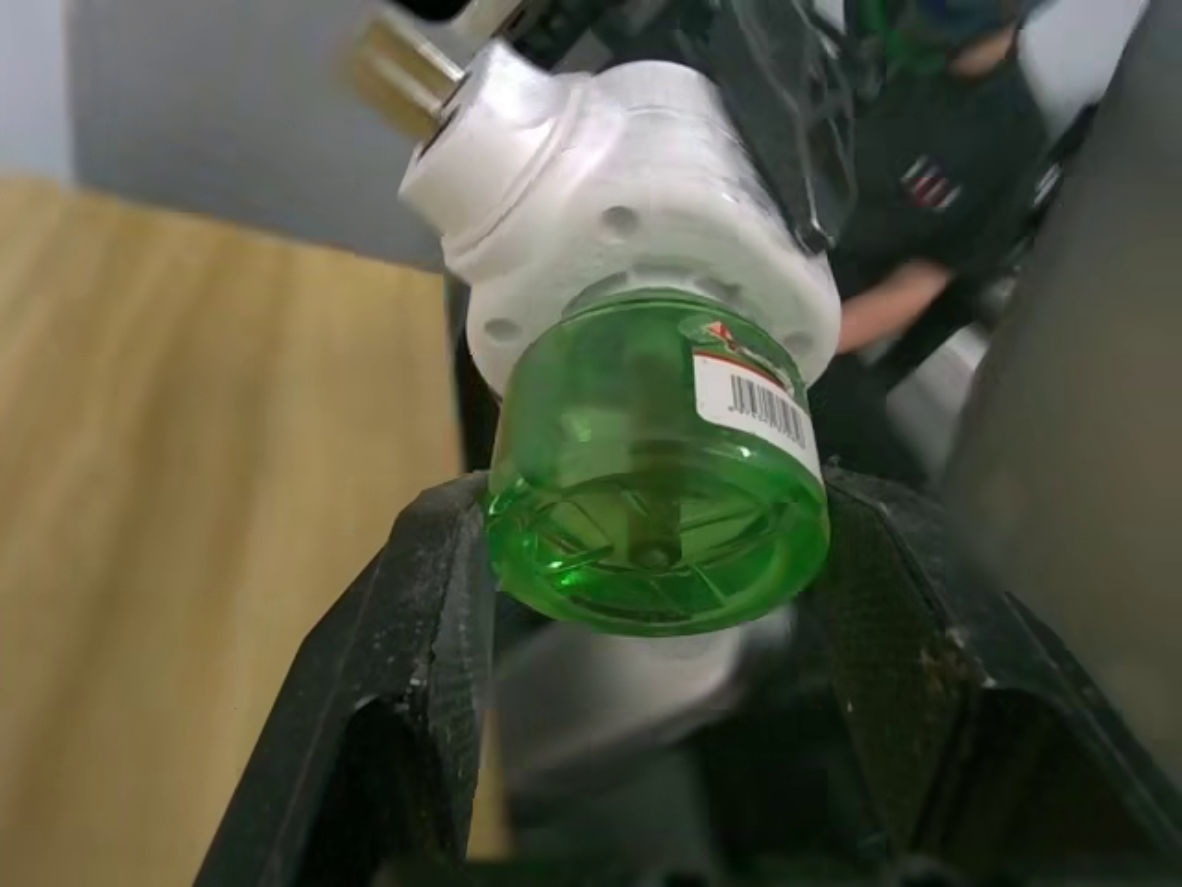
<question>How wide must the gripper open to fit around the green bottle in millimetres? No need to be exact.</question>
<answer>38 mm</answer>
<question>Can you estimate how far the green bottle located at x=658, y=490 is from the barcode label located at x=735, y=398 in millimetres? No need to be exact.</question>
<answer>14 mm</answer>
